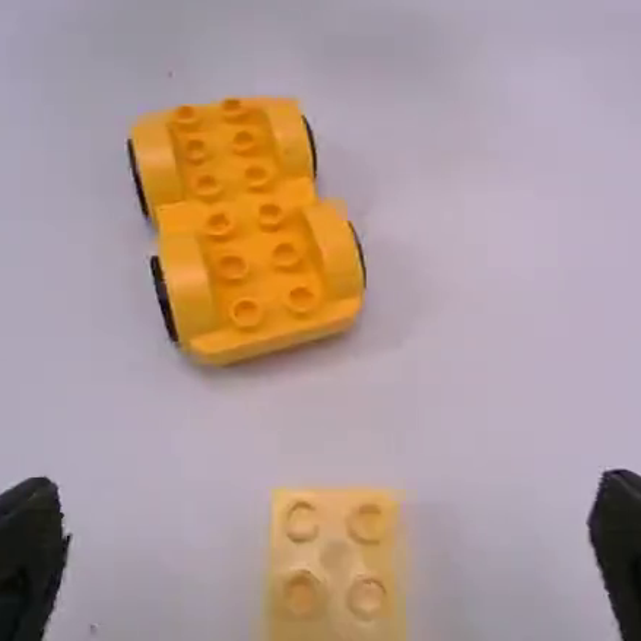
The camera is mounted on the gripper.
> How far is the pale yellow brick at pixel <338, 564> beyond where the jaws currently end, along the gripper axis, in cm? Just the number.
2.5
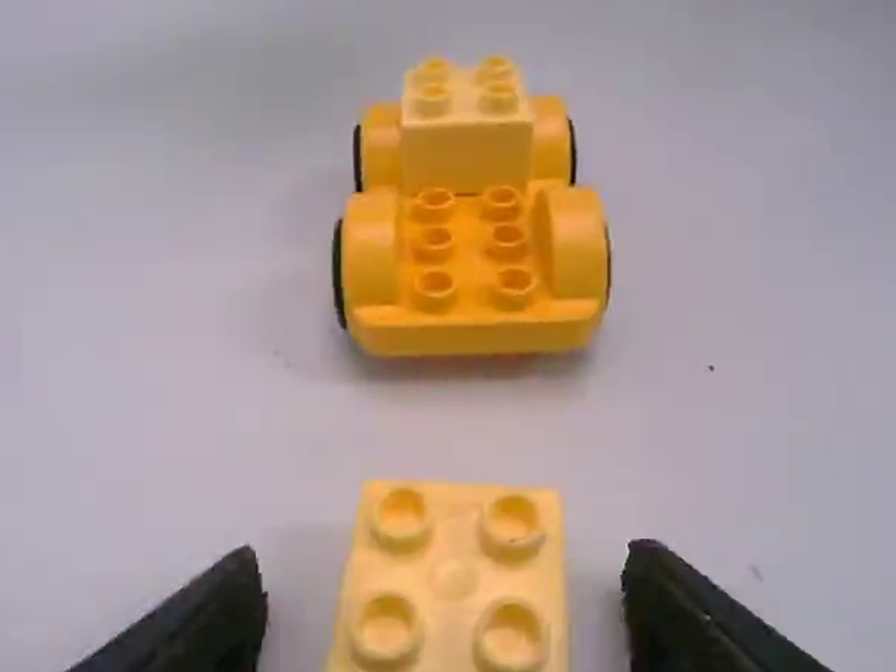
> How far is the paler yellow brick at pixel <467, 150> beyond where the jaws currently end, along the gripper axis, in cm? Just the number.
7.7
